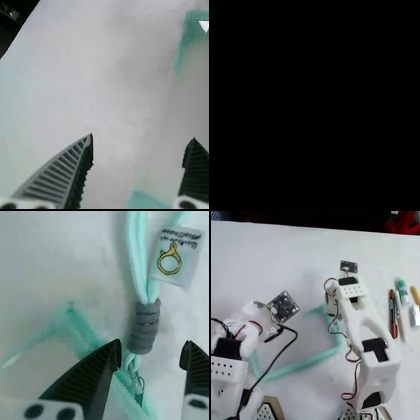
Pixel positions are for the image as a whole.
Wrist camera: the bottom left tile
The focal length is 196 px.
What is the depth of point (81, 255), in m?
0.13
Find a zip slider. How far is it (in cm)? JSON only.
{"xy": [138, 385], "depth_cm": 16.0}
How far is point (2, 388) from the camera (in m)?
0.17
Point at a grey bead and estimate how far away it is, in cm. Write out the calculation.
Location: (145, 326)
Opposite edges: (139, 354), (149, 304)
Size in the image = √((149 - 139)² + (354 - 304)²) = 51 px
True size ≈ 3.9 cm
Depth = focal length × true size / size in the image = 196 × 3.9 / 51 = 15.0 cm
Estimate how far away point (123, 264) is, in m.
0.13
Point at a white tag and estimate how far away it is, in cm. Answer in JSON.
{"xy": [175, 256], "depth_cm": 12.8}
